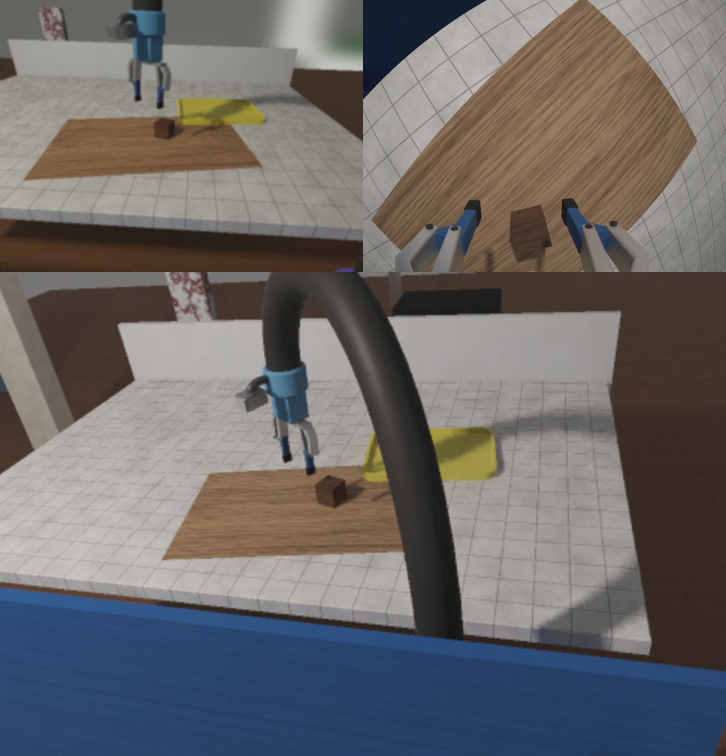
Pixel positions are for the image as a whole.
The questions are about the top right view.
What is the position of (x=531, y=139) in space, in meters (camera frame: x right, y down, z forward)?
(-0.016, 0.004, 0.248)

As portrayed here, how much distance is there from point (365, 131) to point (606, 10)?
1.331 feet

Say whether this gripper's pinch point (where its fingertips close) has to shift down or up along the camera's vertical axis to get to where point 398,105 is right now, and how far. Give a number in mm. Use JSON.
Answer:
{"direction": "up", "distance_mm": 96}

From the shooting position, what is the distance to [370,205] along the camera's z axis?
22.0cm

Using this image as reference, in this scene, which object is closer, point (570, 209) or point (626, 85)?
point (570, 209)

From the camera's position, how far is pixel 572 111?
0.253 metres

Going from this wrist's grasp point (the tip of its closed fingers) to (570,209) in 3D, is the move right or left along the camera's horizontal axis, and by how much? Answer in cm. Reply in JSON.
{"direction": "right", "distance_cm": 3.5}

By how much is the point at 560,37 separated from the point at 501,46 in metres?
0.079

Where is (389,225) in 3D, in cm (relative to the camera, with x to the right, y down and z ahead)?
(-24.0, 14.4, 22.7)

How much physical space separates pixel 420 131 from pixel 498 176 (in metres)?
0.120

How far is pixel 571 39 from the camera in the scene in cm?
24.7

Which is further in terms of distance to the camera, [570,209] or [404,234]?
[404,234]

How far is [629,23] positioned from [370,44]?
0.576 m

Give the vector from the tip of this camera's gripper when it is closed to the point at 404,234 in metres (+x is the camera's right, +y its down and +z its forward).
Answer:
(-0.195, 0.101, 0.090)

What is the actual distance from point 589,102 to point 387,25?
49.8cm

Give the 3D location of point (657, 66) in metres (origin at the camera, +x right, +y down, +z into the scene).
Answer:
(0.179, -0.106, 0.268)

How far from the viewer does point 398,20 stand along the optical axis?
0.349 metres

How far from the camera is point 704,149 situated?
294 millimetres

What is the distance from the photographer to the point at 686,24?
275mm

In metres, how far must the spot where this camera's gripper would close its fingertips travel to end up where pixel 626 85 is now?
0.218

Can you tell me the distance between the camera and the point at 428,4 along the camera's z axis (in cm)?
37.6

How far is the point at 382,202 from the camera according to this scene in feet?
0.733

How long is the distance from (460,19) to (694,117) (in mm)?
400

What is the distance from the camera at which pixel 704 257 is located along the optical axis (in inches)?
12.97
